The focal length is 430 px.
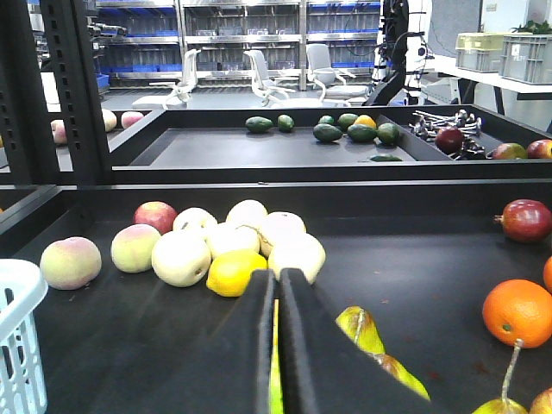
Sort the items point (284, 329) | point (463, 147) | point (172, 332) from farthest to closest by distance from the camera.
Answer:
point (463, 147)
point (172, 332)
point (284, 329)

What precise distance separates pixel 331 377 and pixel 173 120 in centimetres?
161.3

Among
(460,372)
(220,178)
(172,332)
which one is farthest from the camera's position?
(220,178)

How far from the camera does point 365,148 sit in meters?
1.316

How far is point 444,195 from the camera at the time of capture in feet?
2.751

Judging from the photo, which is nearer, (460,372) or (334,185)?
(460,372)

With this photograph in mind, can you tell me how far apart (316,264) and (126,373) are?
0.912 ft

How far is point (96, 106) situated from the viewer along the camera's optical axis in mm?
877

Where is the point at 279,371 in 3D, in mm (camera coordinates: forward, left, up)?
(109, -2, -45)

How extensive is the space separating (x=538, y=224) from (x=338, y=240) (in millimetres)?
327

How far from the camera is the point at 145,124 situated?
1365 mm

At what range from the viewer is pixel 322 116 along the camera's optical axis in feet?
5.213

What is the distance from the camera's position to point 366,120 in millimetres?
1419

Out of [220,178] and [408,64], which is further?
[408,64]

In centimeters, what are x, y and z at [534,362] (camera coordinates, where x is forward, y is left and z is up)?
(48.8, -29.7, -19.2)

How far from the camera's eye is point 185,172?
93.8 centimetres

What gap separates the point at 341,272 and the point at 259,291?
589mm

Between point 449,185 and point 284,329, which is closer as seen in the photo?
point 284,329

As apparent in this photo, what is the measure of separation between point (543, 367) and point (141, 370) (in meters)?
0.452

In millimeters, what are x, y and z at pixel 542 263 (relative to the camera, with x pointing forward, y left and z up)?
(684, -429, -111)

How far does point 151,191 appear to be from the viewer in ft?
2.770

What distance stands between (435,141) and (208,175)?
27.38 inches

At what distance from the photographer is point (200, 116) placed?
5.271 feet
